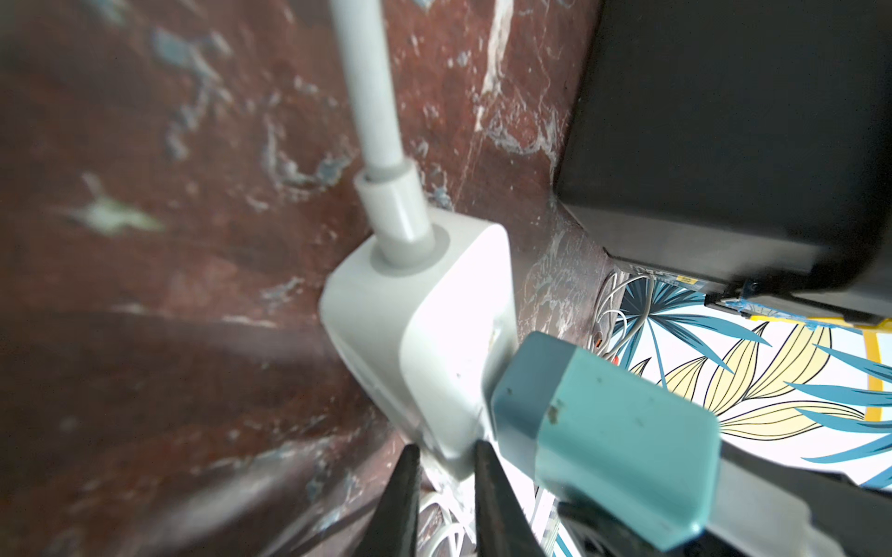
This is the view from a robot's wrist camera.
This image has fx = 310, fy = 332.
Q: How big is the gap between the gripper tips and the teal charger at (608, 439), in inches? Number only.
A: 1.9
